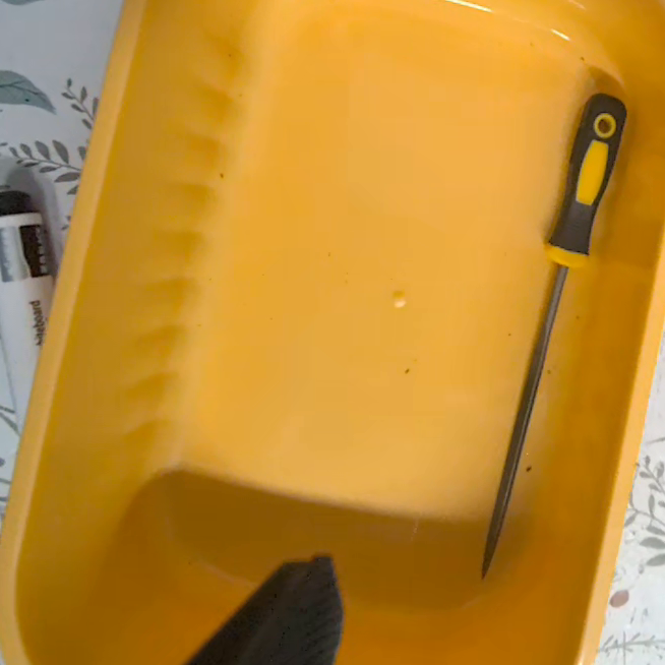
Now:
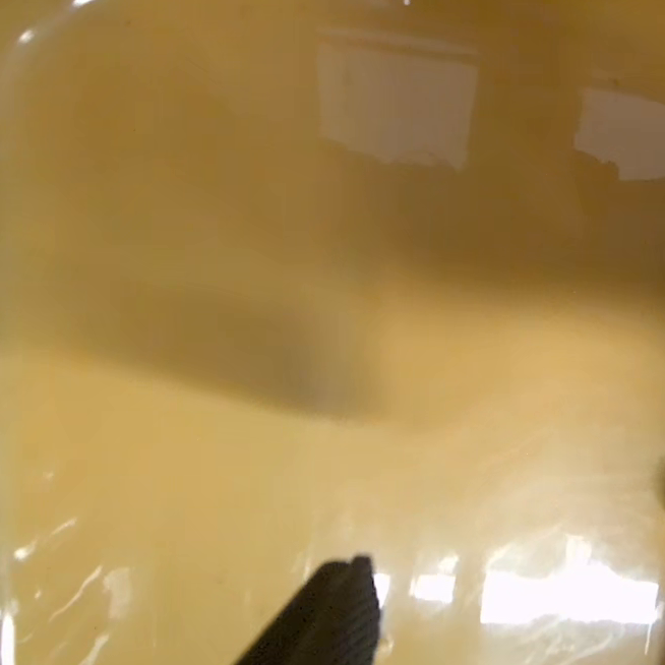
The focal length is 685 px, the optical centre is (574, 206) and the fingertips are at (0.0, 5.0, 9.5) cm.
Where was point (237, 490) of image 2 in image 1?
[341, 207]
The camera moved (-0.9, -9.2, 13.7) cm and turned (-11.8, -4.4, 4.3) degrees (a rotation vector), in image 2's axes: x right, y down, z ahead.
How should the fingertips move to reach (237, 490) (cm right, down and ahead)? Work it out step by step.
Same point in image 1: (341, 207)
Lens distortion: small
Corrected for the turn = (341, 207) rotated by (11.8, 4.4, -4.3) degrees = (390, 81)
Shift in y = 81 - 490 = -409 px
Pixels from centre = 81 - 206 = -125 px
Depth = (focal length * move down - pixels from centre * move ahead) / shift = (685 * (-9.2) - (-125) * 13.7) / (-409) = (-6302 - (-1712.5)) / (-409) = -4589.5 / (-409) = 11.2 cm
Right of the camera: about -5.5 cm
Down from the camera: about 4.4 cm
From the fingertips = (right, down, depth) - fingertips = (-5.5, 4.4, 11.2) - (0.0, 5.0, 9.5) = (-5.5, -0.6, 1.7) cm
Would closing now pinch that exact spot? no
